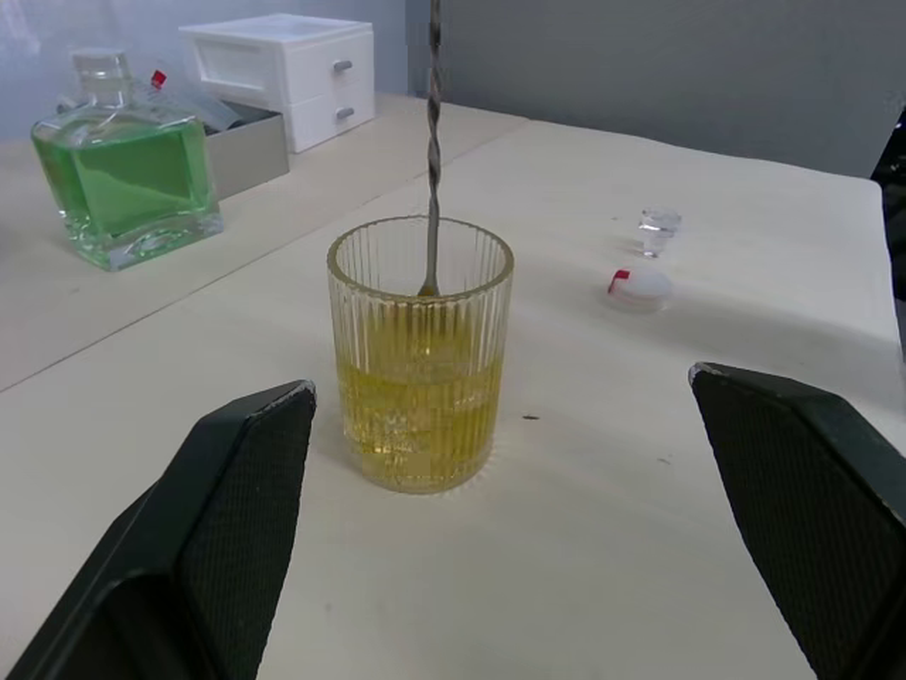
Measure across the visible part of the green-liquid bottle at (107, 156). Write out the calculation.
Actual span ≈ 10.5 cm
Edge pixels: (49, 179), (200, 122)
Apparent span = √((200 - 49)² + (179 - 122)²) = 161 px
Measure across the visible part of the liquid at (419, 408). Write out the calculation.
Actual span ≈ 6.2 cm
Edge pixels: (344, 408), (496, 408)
Apparent span = 496 - 344 = 152 px
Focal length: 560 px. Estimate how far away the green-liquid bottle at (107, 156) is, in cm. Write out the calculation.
Depth = focal length × actual span / apparent span = 560 × 10.5 / 161 = 36.5 cm
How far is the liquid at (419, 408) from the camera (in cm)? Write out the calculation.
Depth = focal length × actual span / apparent span = 560 × 6.2 / 152 = 22.8 cm
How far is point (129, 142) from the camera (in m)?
0.357
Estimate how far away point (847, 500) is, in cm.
6.2
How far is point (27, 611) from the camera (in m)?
0.186
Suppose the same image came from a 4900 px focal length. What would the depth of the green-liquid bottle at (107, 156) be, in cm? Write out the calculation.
Depth = focal length × actual span / apparent span = 4900 × 10.5 / 161 = 319.6 cm
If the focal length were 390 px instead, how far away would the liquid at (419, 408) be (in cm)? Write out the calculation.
Depth = focal length × actual span / apparent span = 390 × 6.2 / 152 = 15.9 cm
